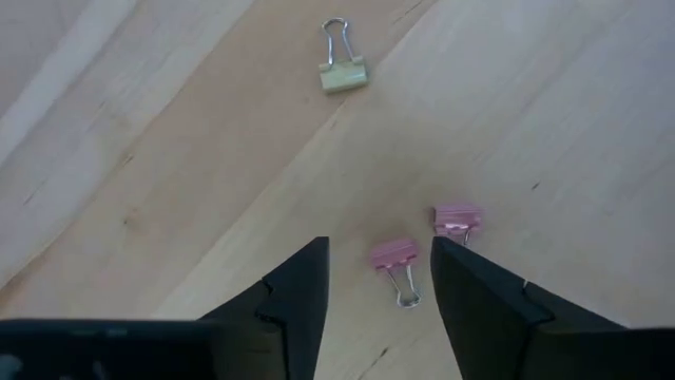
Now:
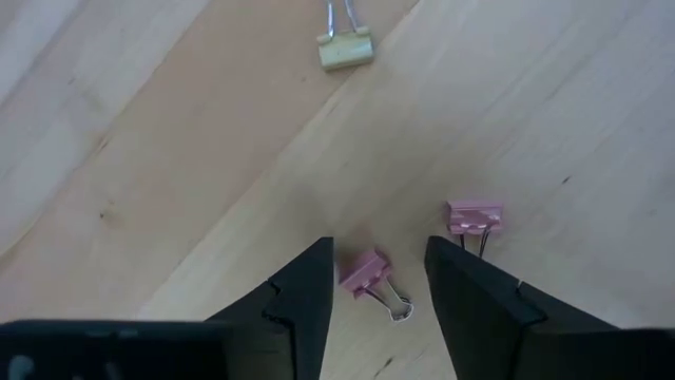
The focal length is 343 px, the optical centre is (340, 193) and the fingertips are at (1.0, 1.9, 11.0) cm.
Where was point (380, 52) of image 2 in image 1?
[374, 76]
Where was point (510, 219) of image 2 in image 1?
[488, 220]
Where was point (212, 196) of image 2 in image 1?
[226, 204]
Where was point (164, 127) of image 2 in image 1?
[183, 144]
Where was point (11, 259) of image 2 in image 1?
[41, 262]
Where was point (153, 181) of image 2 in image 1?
[173, 191]
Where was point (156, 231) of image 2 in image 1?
[175, 235]
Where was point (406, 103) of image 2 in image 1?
[397, 121]
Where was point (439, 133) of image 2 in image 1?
[423, 149]
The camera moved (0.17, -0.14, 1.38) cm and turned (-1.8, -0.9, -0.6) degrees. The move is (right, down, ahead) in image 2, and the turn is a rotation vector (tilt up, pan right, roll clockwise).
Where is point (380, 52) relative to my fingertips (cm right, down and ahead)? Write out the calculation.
Same point in image 1: (374, 76)
Lens distortion: small, but the point shifts too little to triangulate reliably
Estimated depth: about 9.1 cm
Right of the camera = (x - centre x) * depth / focal length = (380 - 340) * 9.1 / 343 = 1.1 cm
Down from the camera = (y - centre y) * depth / focal length = (52 - 193) * 9.1 / 343 = -3.7 cm
Offset = (right, down, depth) - fingertips = (1.1, -3.7, 9.1) - (1.0, 1.9, 11.0) = (0.1, -5.6, -1.9) cm
Between the fingers? no
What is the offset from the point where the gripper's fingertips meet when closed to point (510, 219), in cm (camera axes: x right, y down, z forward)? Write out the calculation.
Same point in image 1: (488, 220)
Lens distortion: small
Without the rotation = (488, 220) rotated by (1.8, 0.9, 0.6) degrees = (494, 211)
Shift in x = 494 - 510 = -16 px
Pixels from centre = 494 - 340 = 154 px
Depth = (focal length * move right - pixels from centre * move ahead) / shift = (343 * 0.17 - 154 * 1.38) / (-16) = (58.31 - 212.52) / (-16) = -154.21 / (-16) = 9.6 cm
Right of the camera = (x - centre x) * depth / focal length = (510 - 340) * 9.6 / 343 = 4.8 cm
Down from the camera = (y - centre y) * depth / focal length = (219 - 193) * 9.6 / 343 = 0.7 cm
Offset = (right, down, depth) - fingertips = (4.8, 0.7, 9.6) - (1.0, 1.9, 11.0) = (3.8, -1.2, -1.4) cm
Between the fingers? maybe
